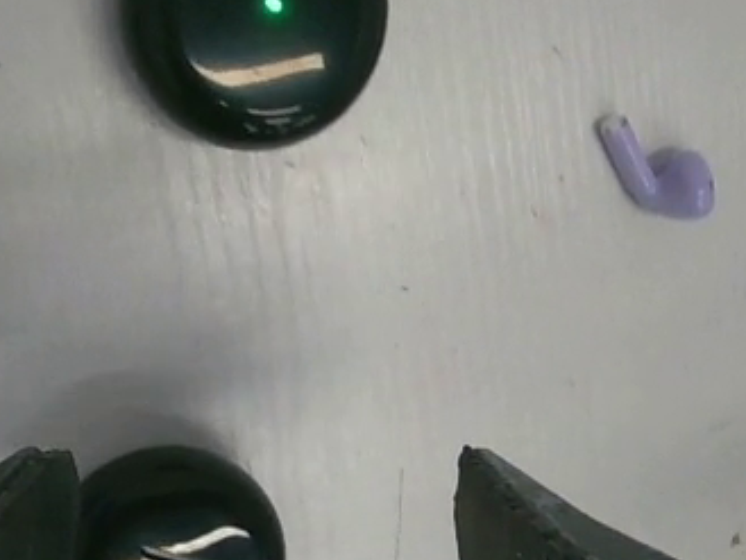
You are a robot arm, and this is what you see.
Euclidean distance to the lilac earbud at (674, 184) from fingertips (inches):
5
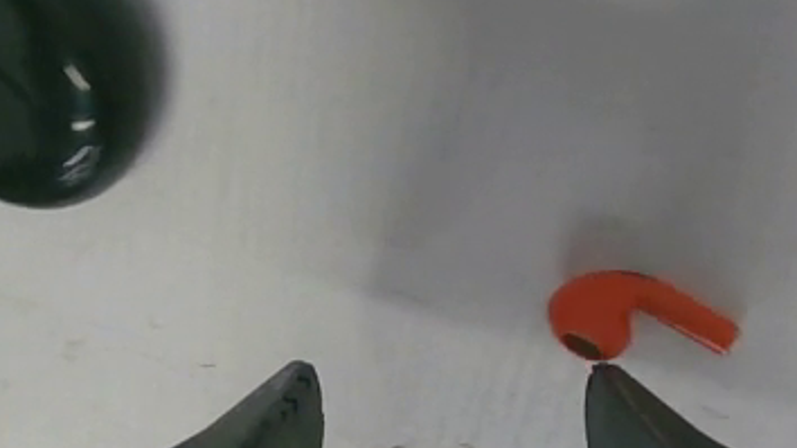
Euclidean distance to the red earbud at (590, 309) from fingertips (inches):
1
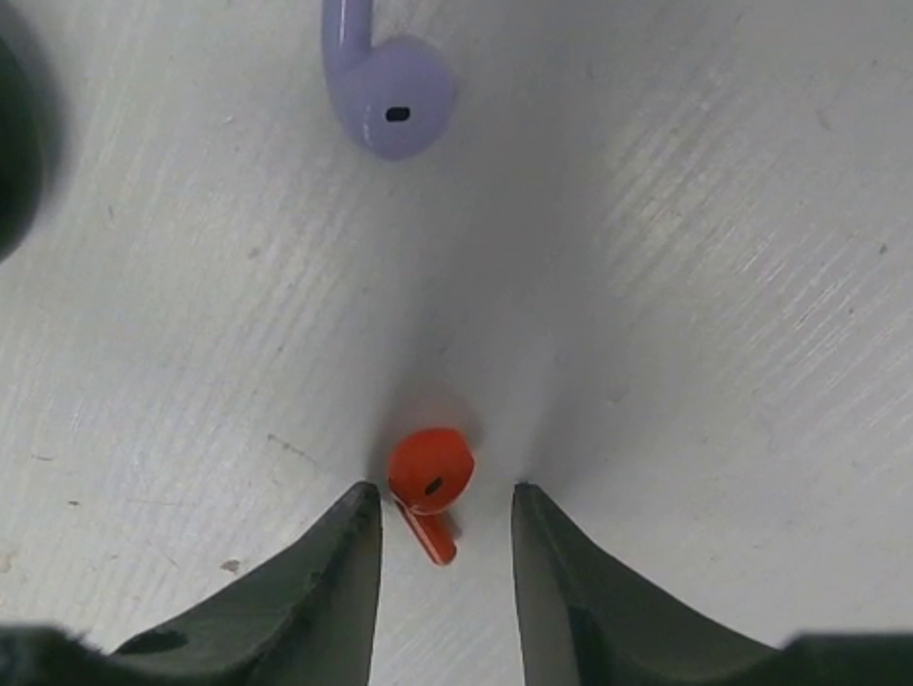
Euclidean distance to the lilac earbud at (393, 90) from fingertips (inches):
3
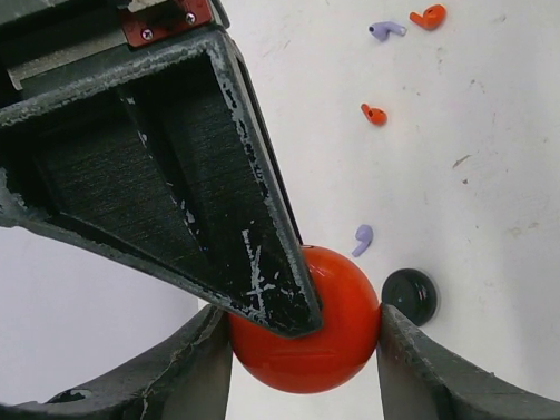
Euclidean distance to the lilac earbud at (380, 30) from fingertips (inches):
12
